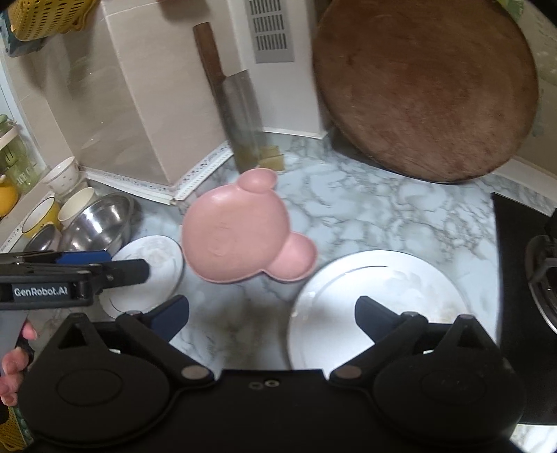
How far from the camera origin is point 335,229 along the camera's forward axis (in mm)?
370

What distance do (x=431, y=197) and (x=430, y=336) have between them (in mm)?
388

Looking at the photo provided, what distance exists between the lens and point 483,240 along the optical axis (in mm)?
307

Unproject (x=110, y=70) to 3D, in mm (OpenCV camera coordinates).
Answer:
(-214, -220, 241)

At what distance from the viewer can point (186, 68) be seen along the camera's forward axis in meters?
0.316

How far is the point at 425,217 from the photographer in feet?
1.171

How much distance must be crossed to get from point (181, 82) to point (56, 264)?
317mm

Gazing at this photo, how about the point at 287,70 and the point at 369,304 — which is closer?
the point at 369,304

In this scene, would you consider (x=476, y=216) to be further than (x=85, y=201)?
No

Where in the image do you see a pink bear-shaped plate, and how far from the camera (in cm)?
[240,237], 38.4 cm

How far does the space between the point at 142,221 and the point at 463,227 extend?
571 mm

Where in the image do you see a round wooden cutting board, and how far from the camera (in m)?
(425, 87), 0.289 m

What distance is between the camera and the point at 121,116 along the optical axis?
1.008ft

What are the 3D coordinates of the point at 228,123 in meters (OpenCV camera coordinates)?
(-0.077, -0.198, 0.423)

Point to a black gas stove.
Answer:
[526, 265]

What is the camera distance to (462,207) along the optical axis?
35.8 cm

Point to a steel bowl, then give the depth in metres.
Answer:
(101, 223), 0.447 metres

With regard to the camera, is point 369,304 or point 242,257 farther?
point 242,257

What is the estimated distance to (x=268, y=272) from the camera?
30.8 cm

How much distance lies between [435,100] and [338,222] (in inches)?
9.83

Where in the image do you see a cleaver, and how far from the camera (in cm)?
(237, 101), 41.3 cm

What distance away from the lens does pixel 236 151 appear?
460 mm
